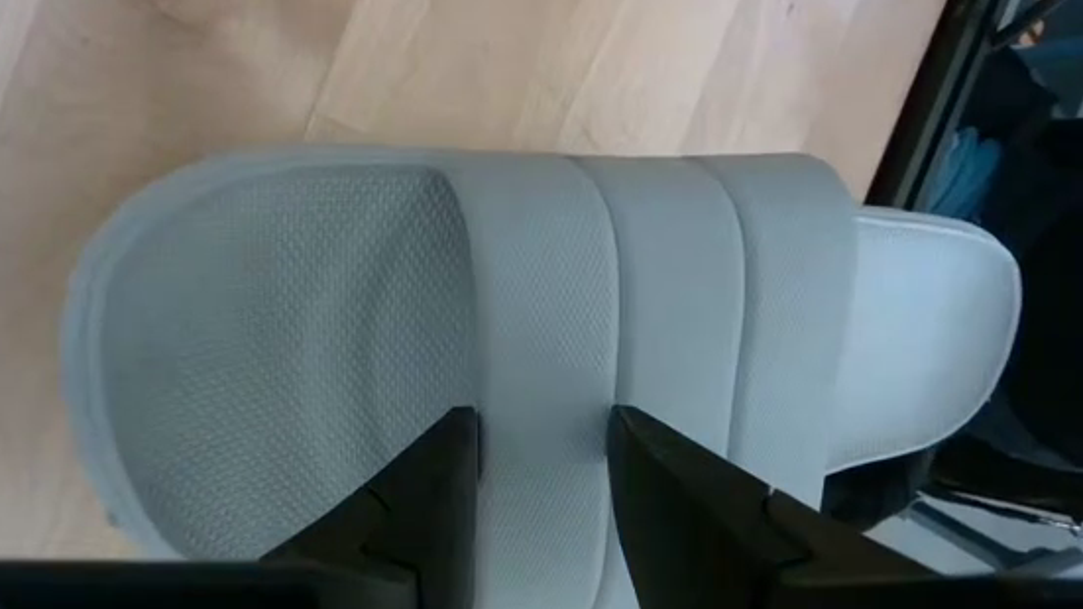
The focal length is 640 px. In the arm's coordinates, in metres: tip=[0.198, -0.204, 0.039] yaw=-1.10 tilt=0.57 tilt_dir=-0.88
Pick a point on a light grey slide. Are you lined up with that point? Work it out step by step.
Light grey slide: pixel (329, 291)
Going straight down, the gripper lands at: (527, 433)
Error right in the picture ~ -0.028 m
Error up in the picture ~ 0.025 m
Picture right, in the arm's axes = (cos(yaw), sin(yaw)) = (cos(-1.10), sin(-1.10)) = (0.454, -0.891)
Picture up, in the arm's axes = (-sin(yaw), cos(yaw)) = (0.891, 0.454)
Move = error right * picture right + error up * picture up = -0.028 * (0.454, -0.891) + 0.025 * (0.891, 0.454) = (0.010, 0.036) m
Target = tip + move = (0.198, -0.204) + (0.010, 0.036) = (0.208, -0.168) m
Distance to move = sqrt(0.010**2 + 0.036**2) = 0.037 m
Lined up (within 0.02 m)? 0.037 >= 0.02, so no
